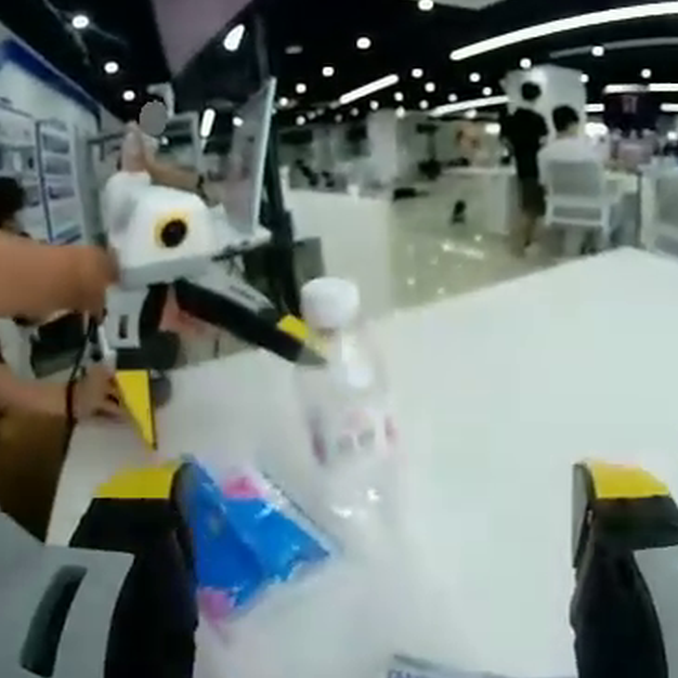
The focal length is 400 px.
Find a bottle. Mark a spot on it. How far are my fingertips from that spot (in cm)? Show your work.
Where the fingertips would meet: pixel (411, 457), depth ~ 12.8 cm
Bottle: pixel (344, 389), depth ~ 21.9 cm
Ahead = object depth - fingertip depth = 21.9 - 12.8 = 9.1 cm
Right of the fingertips ~ -3.1 cm
Down from the fingertips ~ -0.3 cm
Distance = sqrt(ahead**2 + right**2 + down**2) = sqrt(9.1**2 + (-3.1)**2 + (-0.3)**2) = 9.6 cm
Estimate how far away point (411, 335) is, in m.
0.548
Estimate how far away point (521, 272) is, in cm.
322.4
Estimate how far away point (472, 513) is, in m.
0.252
